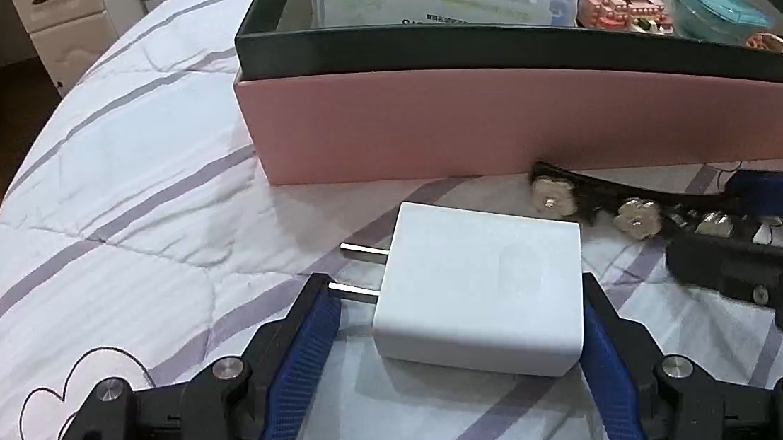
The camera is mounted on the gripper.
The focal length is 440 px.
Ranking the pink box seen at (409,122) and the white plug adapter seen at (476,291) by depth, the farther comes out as the pink box.
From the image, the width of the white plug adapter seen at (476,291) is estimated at 5 cm.
